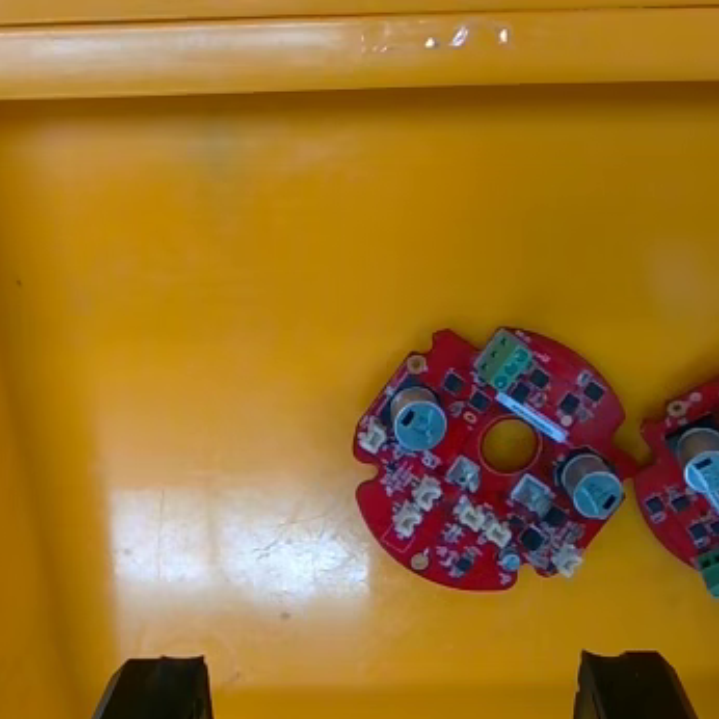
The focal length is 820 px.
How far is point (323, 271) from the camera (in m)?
0.26
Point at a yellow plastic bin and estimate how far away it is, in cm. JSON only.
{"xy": [643, 17], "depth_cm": 17.2}
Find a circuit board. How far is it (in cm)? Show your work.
Location: (449, 512)
Endpoints: (417, 572), (564, 347)
Size in pixels = √((564 − 417)² + (572 − 347)²) = 269 px
Physical size ≈ 9.1 cm
Distance from the camera = focal length × physical size ÷ size in pixels = 820 × 9.1 ÷ 269 = 27.7 cm
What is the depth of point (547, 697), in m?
0.32
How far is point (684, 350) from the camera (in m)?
0.27
